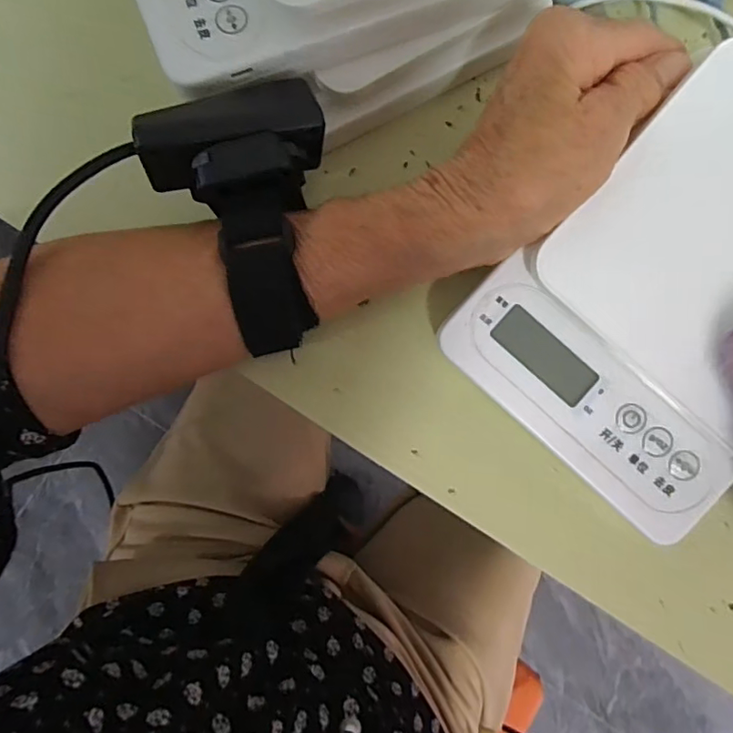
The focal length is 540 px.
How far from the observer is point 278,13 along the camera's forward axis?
195 mm

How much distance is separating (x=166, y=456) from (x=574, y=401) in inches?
15.39

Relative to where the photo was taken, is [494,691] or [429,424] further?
[494,691]

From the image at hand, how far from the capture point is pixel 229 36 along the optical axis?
20.4cm

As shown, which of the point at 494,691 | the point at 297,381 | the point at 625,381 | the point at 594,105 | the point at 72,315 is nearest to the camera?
the point at 594,105

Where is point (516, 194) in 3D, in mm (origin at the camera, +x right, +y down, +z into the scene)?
(54, -62, 185)

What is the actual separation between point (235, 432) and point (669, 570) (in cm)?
35.4

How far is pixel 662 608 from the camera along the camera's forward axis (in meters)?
0.247

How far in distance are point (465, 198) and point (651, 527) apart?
0.520 ft

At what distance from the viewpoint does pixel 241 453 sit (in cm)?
49.5

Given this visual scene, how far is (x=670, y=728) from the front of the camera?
983 mm

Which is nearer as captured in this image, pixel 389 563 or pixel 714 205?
pixel 714 205

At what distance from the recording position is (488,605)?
489mm

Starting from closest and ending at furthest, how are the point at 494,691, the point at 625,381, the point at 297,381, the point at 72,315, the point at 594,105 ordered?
the point at 594,105 → the point at 72,315 → the point at 625,381 → the point at 297,381 → the point at 494,691

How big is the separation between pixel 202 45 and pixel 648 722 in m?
1.206

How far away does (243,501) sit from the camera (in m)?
0.489

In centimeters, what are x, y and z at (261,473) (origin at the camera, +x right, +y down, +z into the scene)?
(-9.2, 9.2, 50.1)

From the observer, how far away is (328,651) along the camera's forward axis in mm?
363

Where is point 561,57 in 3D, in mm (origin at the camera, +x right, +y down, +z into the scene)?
(71, -112, 183)

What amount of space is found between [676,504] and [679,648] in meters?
0.069

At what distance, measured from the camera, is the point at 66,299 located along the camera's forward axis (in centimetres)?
20.1

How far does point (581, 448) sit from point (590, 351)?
0.135 ft
